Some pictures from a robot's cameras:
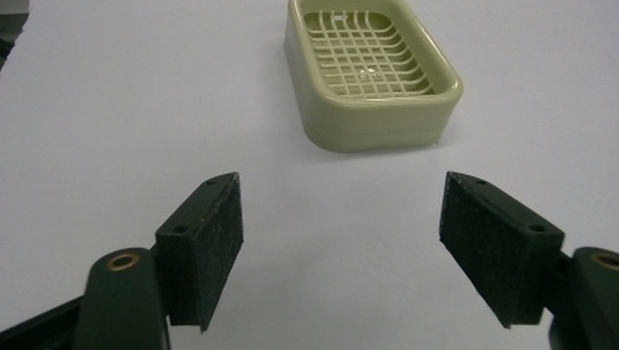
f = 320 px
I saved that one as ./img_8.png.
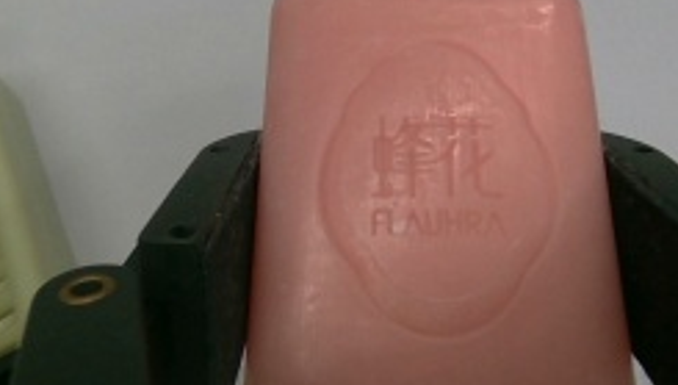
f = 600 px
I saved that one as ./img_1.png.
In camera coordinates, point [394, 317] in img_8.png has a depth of 12.9 centimeters.
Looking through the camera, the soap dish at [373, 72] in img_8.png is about 20.5 centimeters away.
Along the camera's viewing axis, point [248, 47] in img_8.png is 23.0 centimeters out.
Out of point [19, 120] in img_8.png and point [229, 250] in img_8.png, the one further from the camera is point [19, 120] in img_8.png.
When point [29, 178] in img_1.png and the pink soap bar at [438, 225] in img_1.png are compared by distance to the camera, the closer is the pink soap bar at [438, 225] in img_1.png.
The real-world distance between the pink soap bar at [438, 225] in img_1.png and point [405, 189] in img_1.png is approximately 0.6 centimeters.
